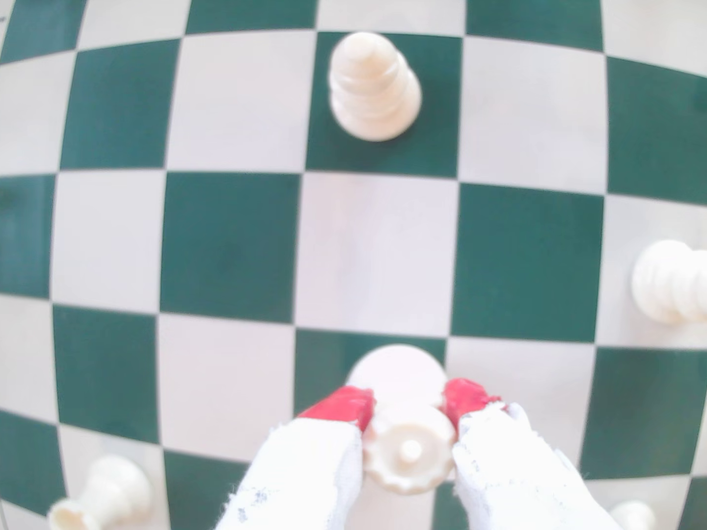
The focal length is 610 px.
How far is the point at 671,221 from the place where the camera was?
5.20 inches

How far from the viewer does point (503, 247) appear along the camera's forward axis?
5.40 inches

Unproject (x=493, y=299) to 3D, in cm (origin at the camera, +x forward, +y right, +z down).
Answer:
(13.8, 3.2, 0.8)

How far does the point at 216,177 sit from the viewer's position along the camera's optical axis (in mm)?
144

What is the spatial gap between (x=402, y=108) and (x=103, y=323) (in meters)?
0.094

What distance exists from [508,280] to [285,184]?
57 mm

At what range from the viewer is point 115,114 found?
0.147 meters

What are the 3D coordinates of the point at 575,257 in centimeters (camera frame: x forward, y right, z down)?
(13.5, 5.2, -0.2)

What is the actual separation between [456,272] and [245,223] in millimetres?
51

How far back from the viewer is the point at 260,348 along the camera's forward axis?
0.144 metres

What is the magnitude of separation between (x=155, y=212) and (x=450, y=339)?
79mm

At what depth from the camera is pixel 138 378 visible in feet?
0.485

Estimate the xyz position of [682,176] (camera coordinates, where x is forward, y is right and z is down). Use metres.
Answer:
(0.131, 0.082, -0.023)

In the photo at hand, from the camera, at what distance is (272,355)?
5.66 inches

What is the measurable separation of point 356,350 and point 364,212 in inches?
1.27

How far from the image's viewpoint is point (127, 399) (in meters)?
0.148

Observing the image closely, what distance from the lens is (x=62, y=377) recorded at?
0.495 feet

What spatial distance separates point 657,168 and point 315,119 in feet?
0.279
